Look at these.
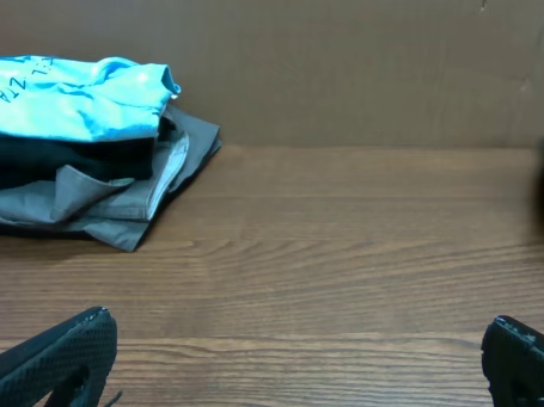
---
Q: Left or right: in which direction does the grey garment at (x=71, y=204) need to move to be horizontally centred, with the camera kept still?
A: right
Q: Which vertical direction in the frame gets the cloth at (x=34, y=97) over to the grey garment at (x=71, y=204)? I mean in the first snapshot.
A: down
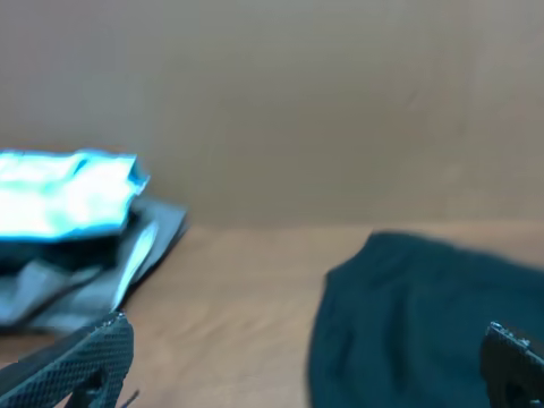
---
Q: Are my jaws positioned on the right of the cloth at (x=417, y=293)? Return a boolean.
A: false
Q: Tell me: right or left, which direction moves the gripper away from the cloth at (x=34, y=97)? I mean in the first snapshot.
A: right
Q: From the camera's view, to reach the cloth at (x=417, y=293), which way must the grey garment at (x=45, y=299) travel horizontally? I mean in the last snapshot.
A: right
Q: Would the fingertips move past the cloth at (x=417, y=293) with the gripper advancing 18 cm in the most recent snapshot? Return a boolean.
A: false
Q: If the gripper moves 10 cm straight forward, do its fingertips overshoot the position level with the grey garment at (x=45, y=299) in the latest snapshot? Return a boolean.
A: false
